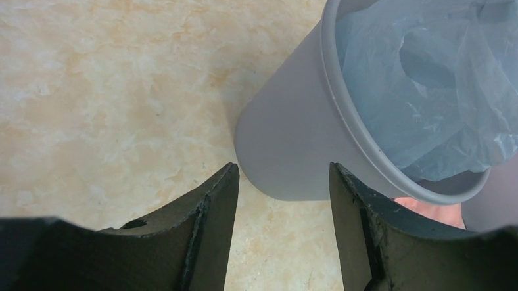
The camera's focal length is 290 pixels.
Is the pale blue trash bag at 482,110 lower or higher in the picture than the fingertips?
Higher.
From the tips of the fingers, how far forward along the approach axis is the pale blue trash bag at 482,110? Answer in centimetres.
Approximately 6.4 centimetres.
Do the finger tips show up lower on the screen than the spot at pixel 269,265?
No.
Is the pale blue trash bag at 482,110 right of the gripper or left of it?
Right.
